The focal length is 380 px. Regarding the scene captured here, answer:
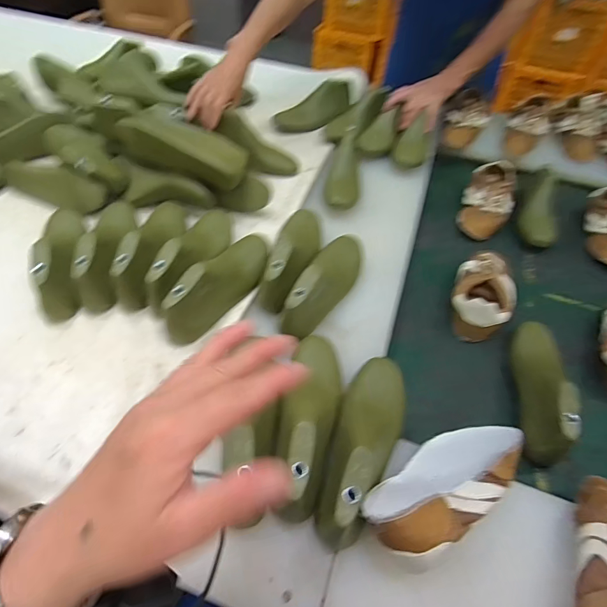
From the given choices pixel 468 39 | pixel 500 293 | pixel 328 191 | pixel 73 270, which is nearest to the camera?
pixel 73 270

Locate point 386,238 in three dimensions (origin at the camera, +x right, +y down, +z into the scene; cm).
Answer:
(16.3, -12.8, 79.0)

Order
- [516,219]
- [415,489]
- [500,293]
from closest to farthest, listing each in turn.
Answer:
1. [415,489]
2. [500,293]
3. [516,219]

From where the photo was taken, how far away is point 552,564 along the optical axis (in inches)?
16.78

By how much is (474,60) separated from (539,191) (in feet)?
1.109

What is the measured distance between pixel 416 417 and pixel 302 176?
0.574m

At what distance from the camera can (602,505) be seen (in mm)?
457

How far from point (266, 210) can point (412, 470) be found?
1.822 ft

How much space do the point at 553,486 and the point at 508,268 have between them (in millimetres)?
411

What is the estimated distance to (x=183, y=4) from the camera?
2115mm

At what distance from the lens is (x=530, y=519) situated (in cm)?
45.6

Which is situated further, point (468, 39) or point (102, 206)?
point (468, 39)

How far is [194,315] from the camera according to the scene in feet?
1.835

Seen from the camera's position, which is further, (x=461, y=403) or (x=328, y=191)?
(x=328, y=191)

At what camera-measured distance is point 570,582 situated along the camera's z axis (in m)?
0.411

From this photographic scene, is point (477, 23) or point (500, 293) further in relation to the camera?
point (477, 23)

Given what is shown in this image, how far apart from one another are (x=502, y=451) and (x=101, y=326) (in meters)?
0.587

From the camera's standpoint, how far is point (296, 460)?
399 mm

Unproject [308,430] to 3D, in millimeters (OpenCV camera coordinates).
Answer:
(5, 139, 417)

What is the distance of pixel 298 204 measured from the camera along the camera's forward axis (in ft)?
2.672

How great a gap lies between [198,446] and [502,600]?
44.0 cm

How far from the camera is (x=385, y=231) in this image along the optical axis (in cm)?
81.0

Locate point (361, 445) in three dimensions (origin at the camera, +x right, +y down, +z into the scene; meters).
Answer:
(0.063, 0.157, 0.423)
